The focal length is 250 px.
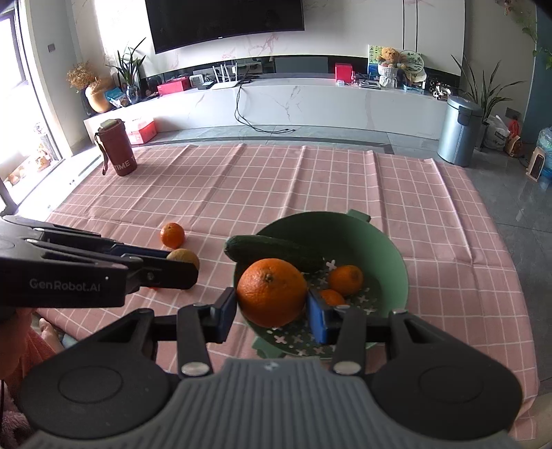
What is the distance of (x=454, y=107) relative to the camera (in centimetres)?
106.7

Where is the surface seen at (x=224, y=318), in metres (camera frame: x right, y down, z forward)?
(-0.020, 0.035, 0.101)

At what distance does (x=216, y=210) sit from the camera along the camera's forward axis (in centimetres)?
48.9

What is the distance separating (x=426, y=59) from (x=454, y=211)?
1654 millimetres

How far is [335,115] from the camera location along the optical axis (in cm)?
159.8

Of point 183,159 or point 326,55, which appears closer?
point 183,159

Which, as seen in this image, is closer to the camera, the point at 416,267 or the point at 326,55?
the point at 416,267

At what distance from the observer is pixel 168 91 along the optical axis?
5.965 feet

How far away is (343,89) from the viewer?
1.46m

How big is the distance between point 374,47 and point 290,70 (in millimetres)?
665

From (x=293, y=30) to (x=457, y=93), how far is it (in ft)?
4.11

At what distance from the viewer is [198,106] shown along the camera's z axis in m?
1.75

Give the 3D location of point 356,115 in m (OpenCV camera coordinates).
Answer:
(0.573, -0.793, 1.560)

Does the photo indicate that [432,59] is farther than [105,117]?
No

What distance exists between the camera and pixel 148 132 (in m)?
1.87

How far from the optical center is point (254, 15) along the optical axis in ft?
4.24

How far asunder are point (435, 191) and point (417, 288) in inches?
10.56

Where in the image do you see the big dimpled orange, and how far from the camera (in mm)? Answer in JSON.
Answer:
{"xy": [272, 292], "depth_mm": 127}
